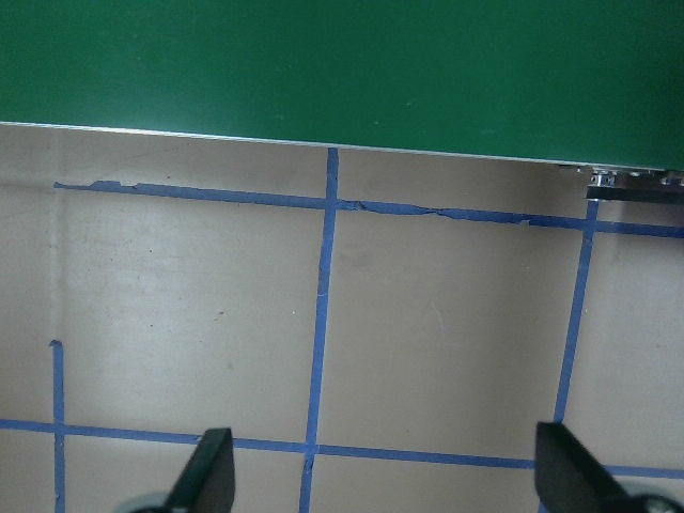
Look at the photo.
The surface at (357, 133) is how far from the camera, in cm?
37.1 centimetres
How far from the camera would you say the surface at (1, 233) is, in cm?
45.5 centimetres
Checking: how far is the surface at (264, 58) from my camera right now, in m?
0.366 metres
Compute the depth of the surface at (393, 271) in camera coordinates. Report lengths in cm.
46.1 centimetres
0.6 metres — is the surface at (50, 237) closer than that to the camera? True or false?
true
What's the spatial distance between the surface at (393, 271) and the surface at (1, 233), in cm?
36.3 centimetres
